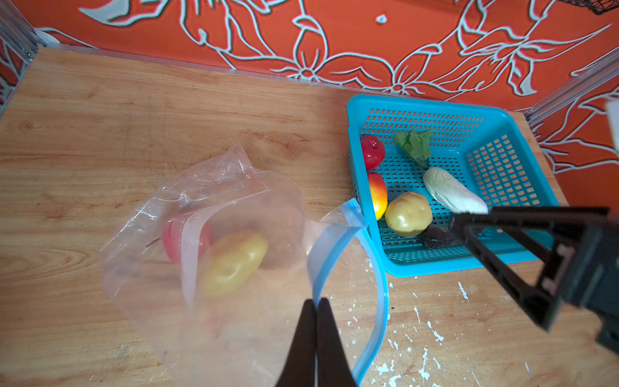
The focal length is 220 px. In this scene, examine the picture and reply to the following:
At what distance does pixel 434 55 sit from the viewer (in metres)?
0.480

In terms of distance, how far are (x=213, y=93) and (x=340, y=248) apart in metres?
0.438

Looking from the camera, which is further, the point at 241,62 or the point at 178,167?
the point at 241,62

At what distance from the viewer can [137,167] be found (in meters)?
0.340

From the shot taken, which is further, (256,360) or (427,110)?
(427,110)

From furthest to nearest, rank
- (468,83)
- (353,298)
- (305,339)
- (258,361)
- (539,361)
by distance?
1. (468,83)
2. (539,361)
3. (353,298)
4. (258,361)
5. (305,339)

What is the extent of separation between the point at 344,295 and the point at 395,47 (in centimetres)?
46.7

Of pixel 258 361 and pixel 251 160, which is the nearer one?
pixel 258 361

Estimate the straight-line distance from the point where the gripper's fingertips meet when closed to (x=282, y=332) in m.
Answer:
0.255

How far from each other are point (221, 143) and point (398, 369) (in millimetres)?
439

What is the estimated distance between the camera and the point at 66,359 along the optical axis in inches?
9.73

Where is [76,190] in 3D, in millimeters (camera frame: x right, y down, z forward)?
(-341, 6, 310)

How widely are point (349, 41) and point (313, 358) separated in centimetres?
50.3

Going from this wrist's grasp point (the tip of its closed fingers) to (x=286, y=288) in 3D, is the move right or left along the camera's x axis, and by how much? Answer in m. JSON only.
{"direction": "left", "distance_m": 0.041}

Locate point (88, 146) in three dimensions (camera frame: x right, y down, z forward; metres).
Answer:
(-0.350, -0.056, 0.335)

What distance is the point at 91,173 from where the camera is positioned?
32.3cm

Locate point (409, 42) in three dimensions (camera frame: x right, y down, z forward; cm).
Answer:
(19.8, -27.9, 45.1)

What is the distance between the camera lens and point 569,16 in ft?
1.393

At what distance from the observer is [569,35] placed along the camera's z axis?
1.503ft

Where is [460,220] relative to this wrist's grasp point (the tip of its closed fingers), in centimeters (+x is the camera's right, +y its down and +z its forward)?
(12.1, -2.4, 8.4)

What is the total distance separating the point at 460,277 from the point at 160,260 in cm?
49.0

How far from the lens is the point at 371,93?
1.774 feet

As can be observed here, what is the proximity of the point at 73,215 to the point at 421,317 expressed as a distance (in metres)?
0.535

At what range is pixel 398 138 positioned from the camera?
1.417 feet

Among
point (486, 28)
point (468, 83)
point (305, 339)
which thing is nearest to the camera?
point (305, 339)

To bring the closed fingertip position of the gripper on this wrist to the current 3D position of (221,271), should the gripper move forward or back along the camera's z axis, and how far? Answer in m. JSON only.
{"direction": "forward", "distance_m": 0.168}

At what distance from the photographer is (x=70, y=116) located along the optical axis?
1.135 feet
